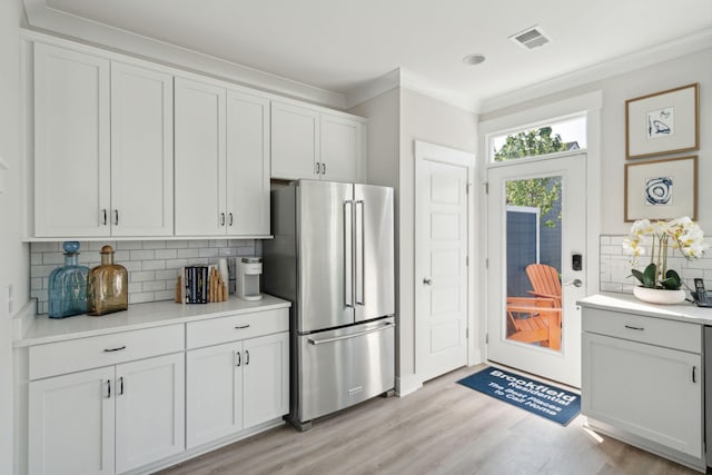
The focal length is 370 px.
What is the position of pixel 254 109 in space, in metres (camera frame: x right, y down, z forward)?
(-0.76, -0.96, 2.77)

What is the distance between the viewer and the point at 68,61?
6.84ft

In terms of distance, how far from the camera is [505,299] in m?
3.67

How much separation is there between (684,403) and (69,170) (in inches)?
149

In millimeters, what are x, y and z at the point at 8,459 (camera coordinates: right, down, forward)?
(-1448, 927, 1537)

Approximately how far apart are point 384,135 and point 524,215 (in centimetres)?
153

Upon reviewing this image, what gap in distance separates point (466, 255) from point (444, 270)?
0.38m

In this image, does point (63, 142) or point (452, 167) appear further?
point (452, 167)

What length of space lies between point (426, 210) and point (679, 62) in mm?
2069

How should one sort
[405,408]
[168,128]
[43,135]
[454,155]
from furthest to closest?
[454,155]
[405,408]
[168,128]
[43,135]

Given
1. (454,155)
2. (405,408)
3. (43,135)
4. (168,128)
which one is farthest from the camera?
(454,155)

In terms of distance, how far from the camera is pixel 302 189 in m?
2.57

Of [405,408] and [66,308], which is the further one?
[405,408]

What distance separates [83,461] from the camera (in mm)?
1892

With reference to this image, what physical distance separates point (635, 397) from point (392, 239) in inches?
75.3

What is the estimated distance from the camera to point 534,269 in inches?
136

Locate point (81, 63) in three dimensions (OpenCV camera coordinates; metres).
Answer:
(-1.58, -1.00, 2.12)

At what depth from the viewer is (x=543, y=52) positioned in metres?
2.76

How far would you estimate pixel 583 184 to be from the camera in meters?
3.10

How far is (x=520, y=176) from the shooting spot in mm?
3512

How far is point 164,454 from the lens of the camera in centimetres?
213

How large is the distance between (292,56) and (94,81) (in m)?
1.33

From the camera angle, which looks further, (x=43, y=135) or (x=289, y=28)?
(x=289, y=28)
